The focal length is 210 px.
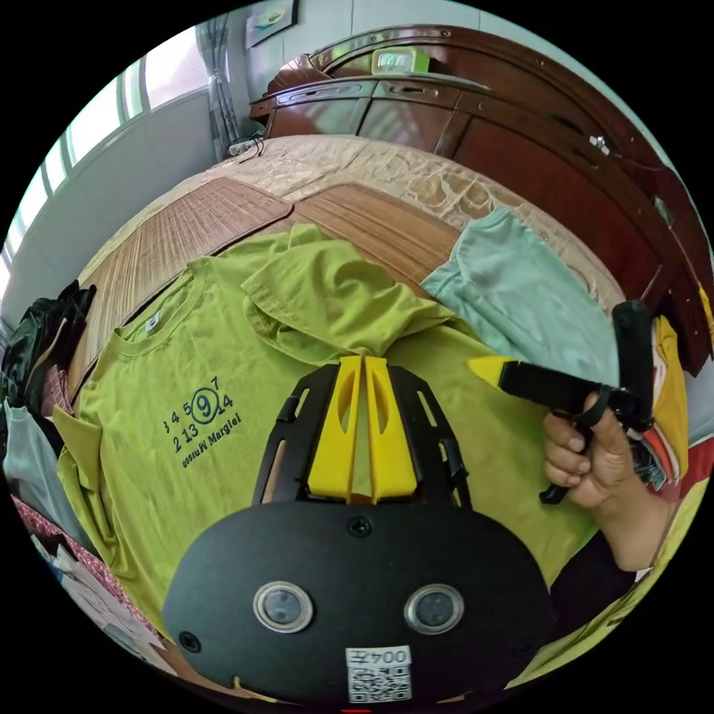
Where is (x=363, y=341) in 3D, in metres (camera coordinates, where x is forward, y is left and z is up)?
(0.275, -0.002, 0.029)

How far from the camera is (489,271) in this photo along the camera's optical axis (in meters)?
0.37

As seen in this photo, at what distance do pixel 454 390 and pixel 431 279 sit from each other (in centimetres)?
20.0

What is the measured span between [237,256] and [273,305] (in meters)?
0.22

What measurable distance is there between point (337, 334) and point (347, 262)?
0.386 ft

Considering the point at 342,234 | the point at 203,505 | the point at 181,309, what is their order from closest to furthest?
the point at 203,505 < the point at 181,309 < the point at 342,234

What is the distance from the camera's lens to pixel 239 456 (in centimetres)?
23.2

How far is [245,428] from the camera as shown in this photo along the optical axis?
24.8 cm

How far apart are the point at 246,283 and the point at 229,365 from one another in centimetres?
13.5

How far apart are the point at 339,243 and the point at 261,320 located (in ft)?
0.61

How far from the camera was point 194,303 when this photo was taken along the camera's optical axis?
1.053ft

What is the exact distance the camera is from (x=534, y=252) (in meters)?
0.38

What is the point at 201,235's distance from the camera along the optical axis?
429 mm

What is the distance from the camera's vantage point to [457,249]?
384mm

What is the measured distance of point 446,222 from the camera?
46.6 cm

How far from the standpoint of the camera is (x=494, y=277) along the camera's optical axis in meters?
0.36

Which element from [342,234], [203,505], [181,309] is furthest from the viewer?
[342,234]

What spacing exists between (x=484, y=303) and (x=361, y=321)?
210 mm

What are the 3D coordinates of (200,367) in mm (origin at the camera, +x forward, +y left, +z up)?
(277, 258, -6)

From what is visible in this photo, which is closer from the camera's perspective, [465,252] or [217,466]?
[217,466]

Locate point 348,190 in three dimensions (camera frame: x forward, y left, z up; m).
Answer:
(0.523, 0.041, 0.539)

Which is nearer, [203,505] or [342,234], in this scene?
[203,505]
